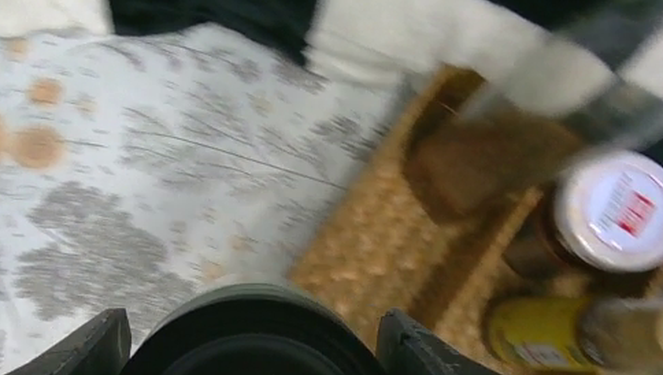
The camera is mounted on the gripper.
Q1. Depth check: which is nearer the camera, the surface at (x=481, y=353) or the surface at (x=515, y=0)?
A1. The surface at (x=515, y=0).

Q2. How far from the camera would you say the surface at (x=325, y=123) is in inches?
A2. 16 inches.

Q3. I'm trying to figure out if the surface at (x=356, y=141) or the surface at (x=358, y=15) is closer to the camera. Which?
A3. The surface at (x=358, y=15).

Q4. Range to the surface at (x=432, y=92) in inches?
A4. 14 inches.

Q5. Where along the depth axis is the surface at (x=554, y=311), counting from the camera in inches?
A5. 13 inches.

